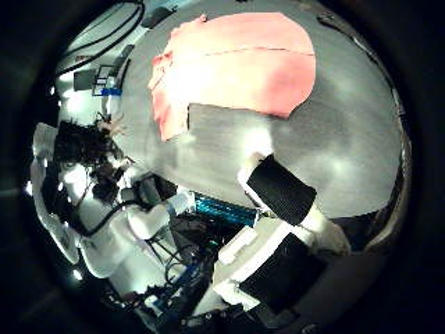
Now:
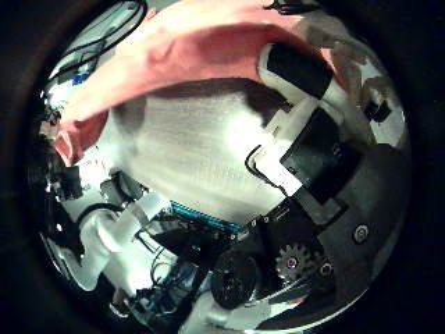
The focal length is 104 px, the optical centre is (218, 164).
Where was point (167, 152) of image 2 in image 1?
[205, 157]
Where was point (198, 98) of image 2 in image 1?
[226, 125]
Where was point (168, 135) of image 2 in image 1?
[207, 146]
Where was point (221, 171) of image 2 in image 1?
[240, 167]
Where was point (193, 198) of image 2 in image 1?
[220, 189]
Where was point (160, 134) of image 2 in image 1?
[201, 146]
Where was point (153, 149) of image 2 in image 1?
[193, 156]
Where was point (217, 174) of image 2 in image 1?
[238, 169]
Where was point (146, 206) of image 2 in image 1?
[176, 203]
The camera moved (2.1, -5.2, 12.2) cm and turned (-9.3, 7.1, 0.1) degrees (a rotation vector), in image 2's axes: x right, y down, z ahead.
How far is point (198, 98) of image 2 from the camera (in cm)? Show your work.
Match in image 1: (226, 125)
Lens distortion: too large to triangulate
Estimated depth: about 14.4 cm
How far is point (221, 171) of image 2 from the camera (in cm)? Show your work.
Match in image 1: (240, 167)
Lens distortion: small
Without the rotation = (240, 167) rotated by (9.3, -7.1, -0.1) degrees = (227, 150)
Parallax in y = 150 - 171 = -21 px
Pixels from centre = 150 - 164 = -14 px
Depth = (focal length * move down - pixels from centre * move ahead) / parallax = (104 * (-5.2) - (-14) * 12.2) / (-21) = (-540.8 - (-170.8)) / (-21) = -370 / (-21) = 17.6 cm
